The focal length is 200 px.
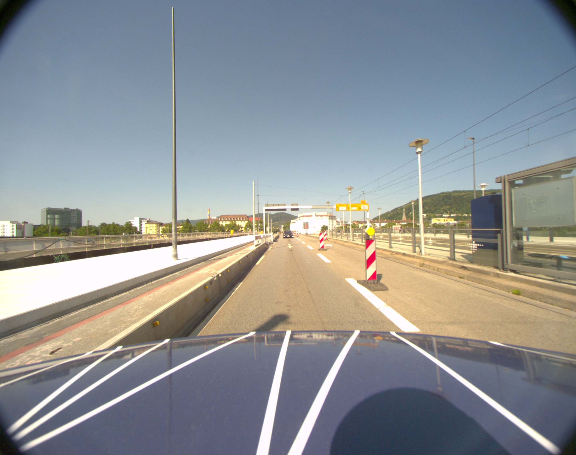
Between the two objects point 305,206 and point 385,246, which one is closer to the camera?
point 385,246

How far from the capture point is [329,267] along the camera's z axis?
27.3ft

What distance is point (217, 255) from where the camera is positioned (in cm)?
1316

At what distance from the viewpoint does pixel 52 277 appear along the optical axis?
6.79 m

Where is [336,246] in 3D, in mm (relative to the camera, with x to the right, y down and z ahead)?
(4027, 1407, 17094)

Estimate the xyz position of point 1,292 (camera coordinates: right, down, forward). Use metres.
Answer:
(-7.36, 1.60, 5.18)

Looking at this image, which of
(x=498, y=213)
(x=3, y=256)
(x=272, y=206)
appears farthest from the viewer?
(x=272, y=206)

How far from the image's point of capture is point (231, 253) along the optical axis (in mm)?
15129

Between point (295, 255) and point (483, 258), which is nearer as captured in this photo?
point (483, 258)

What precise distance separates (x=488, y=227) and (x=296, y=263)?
6.68 meters

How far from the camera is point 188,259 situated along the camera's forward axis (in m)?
10.7

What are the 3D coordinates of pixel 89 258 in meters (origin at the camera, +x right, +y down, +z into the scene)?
(-10.69, 1.52, 10.85)

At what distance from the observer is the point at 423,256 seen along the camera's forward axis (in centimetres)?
773

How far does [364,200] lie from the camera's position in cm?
5555

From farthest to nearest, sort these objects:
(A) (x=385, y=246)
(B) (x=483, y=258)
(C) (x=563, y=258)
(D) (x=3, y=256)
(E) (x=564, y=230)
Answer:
(A) (x=385, y=246) → (C) (x=563, y=258) → (D) (x=3, y=256) → (B) (x=483, y=258) → (E) (x=564, y=230)

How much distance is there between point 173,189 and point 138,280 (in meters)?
4.63

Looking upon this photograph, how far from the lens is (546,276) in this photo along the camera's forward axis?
495 centimetres

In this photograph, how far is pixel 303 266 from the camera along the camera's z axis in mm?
8778

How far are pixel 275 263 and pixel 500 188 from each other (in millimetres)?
7903

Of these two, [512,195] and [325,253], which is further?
[325,253]

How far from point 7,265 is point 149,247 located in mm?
7748

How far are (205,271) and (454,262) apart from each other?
8.83 meters

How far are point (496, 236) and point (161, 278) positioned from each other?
10.3 meters
